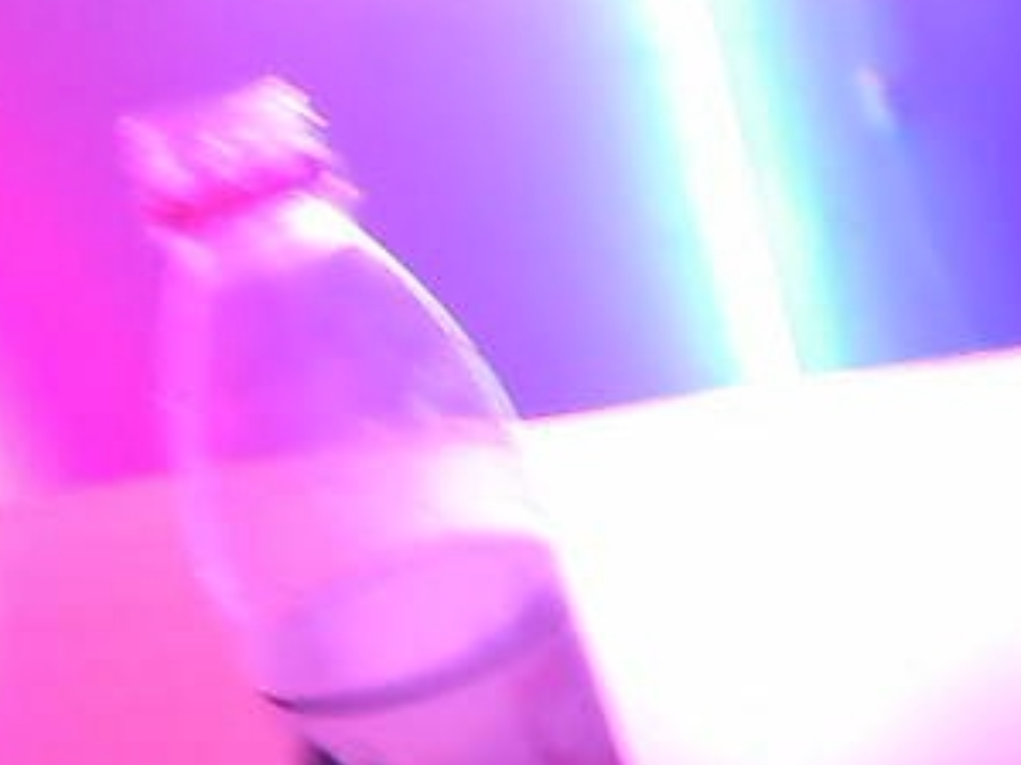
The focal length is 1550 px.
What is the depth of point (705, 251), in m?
1.97
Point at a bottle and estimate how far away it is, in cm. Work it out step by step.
Pixel: (367, 531)
Edges: (268, 698), (563, 601)
Apparent span = sqrt((563 - 268)**2 + (698 - 601)**2) = 311 px
Actual span ~ 5.7 cm
Depth = focal length * actual span / apparent span = 1550 * 5.7 / 311 = 28.4 cm
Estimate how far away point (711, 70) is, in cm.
187.2
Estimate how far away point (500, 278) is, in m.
2.07
